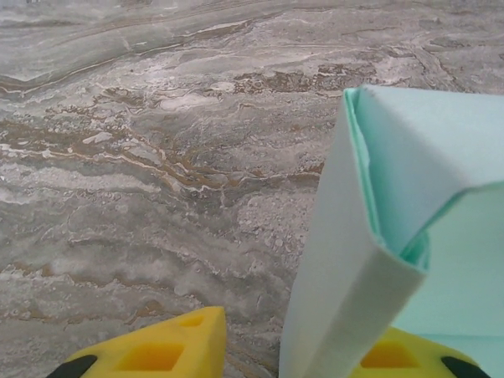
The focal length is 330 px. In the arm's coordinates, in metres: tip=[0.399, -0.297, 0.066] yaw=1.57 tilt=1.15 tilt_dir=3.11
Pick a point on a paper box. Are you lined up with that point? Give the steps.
Paper box: pixel (422, 190)
Going straight down, the gripper lands at: (257, 365)
Error right in the image ≈ 0.014 m
Error up in the image ≈ -0.005 m, ignoring height (the point only appears above the landing spot because of the viewpoint)
Image right, in the arm's axes = (cos(yaw), sin(yaw)) = (cos(1.57), sin(1.57)) = (0.001, 1.000)
Image up, in the arm's axes = (-sin(yaw), cos(yaw)) = (-1.000, 0.001)
Move = error right × image right + error up × image up = 0.014 × (0.001, 1.000) + (-0.005) × (-1.000, 0.001) = (0.005, 0.014) m
Goal = tip + move = (0.399, -0.297) + (0.005, 0.014) = (0.404, -0.283) m
Distance to move = √(0.005² + 0.014²) = 0.015 m
Lined up (within 0.02 m)? 0.015 < 0.02, so yes
